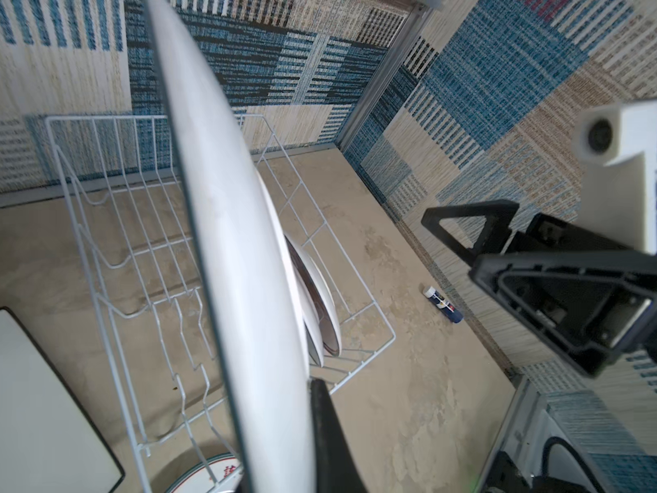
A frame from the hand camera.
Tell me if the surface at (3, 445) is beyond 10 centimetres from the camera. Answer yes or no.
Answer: Yes
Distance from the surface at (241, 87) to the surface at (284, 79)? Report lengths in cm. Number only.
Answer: 9.5
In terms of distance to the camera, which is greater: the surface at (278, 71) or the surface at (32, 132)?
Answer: surface at (278, 71)
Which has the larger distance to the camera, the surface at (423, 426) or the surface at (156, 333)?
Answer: surface at (423, 426)
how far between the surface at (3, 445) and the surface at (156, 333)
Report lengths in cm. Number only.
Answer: 15.9
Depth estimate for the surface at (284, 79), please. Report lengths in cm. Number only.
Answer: 54.4
